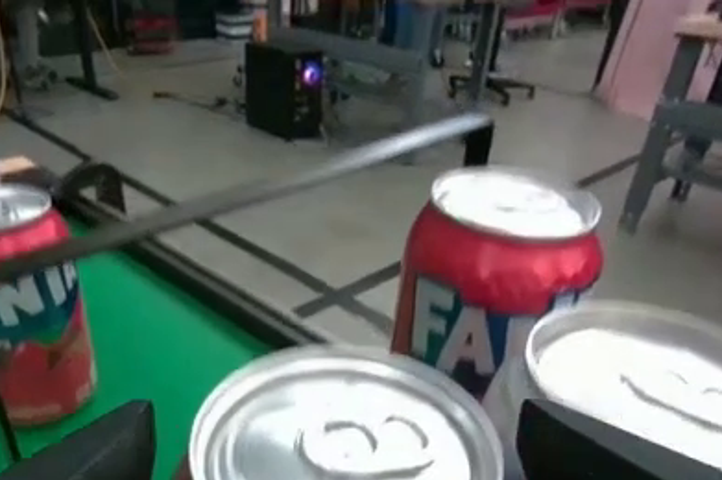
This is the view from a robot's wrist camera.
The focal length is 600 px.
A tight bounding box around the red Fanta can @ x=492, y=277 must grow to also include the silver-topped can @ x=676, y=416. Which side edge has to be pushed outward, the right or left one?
right
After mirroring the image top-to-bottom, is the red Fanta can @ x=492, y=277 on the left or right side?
right
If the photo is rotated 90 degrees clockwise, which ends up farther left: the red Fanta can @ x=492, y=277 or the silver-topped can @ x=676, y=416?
the silver-topped can
